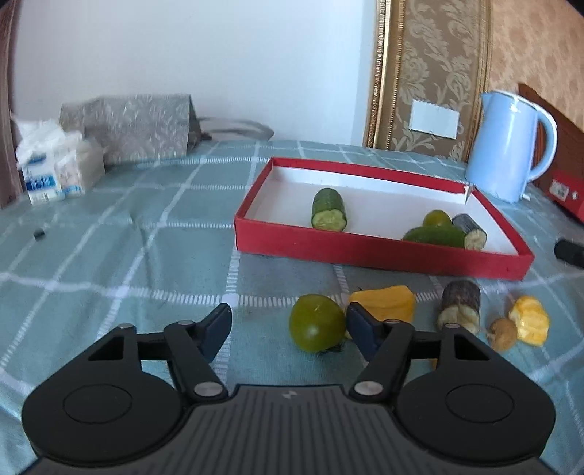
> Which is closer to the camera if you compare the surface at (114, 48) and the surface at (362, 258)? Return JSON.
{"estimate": "surface at (362, 258)"}
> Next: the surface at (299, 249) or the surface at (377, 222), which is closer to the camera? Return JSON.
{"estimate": "surface at (299, 249)"}
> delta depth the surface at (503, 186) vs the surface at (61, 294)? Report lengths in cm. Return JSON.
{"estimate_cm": 26.3}
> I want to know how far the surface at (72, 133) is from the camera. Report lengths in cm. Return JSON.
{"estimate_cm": 30.1}
